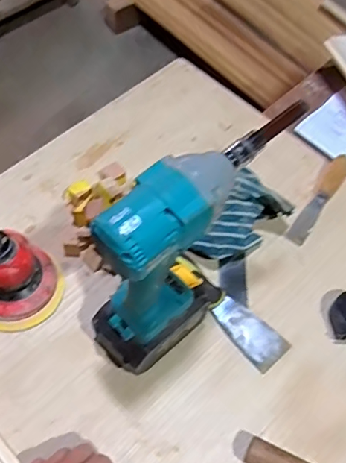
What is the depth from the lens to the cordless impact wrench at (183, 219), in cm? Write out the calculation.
Opposite edges: (306, 107), (92, 323)
True size parallel to the image plane ≈ 30.4 cm
Size in the image = sqrt((306 - 92)^2 + (323 - 107)^2) = 304 px
Focal length ≈ 480 px
Distance = focal length * true size / size in the image = 480 * 30.4 / 304 = 48.0 cm
